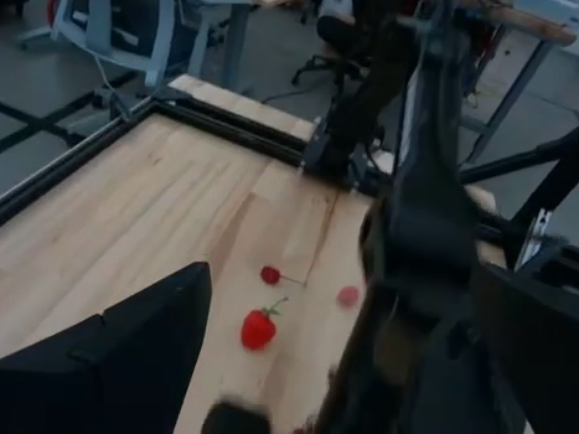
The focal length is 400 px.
From the camera, how far is the strawberry at <259, 329>? Give it in centimeters. Roughly is fine. Answer in JSON.
Answer: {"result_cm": 47}
Sideways adjustment for the strawberry at <259, 329>? Give it in centimeters. Roughly is fine. Answer in JSON. Count right as positive.
Answer: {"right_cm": -6}
